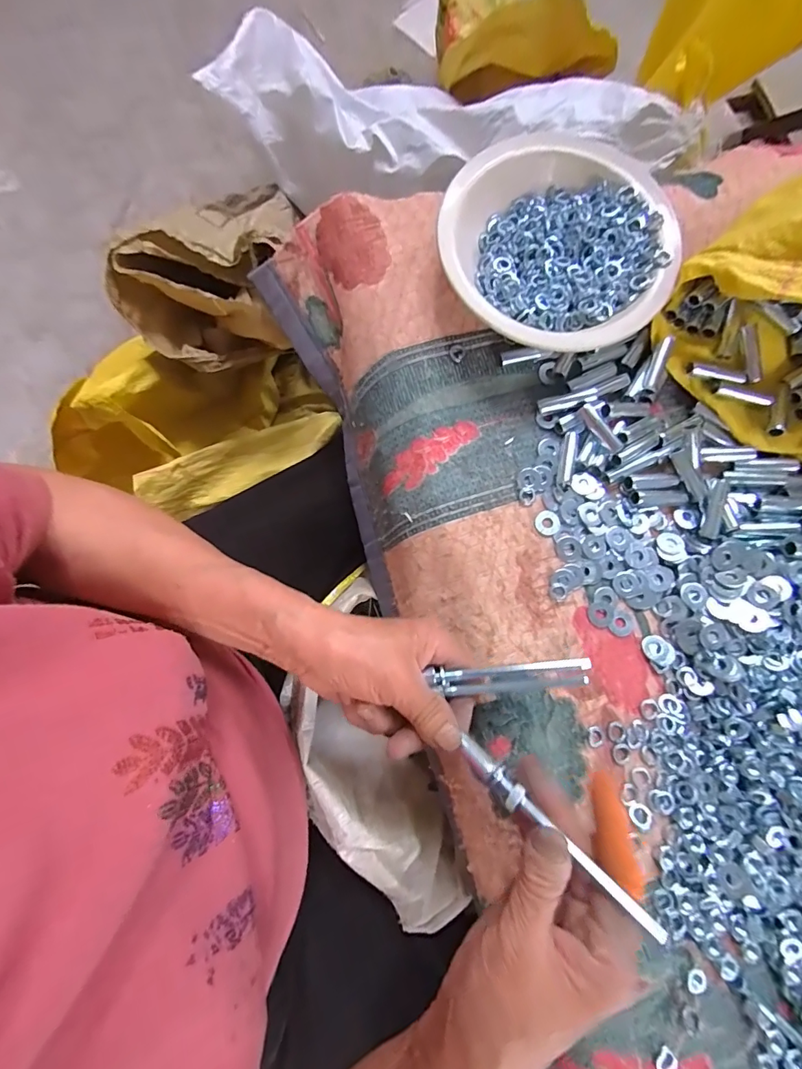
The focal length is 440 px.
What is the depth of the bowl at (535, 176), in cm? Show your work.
Edges: (437, 242), (681, 242)
Physical size ≈ 18.9 cm
Size in pixels = 681 - 437 = 244 px
Distance = focal length × physical size / size in pixels = 440 × 18.9 / 244 = 34.1 cm
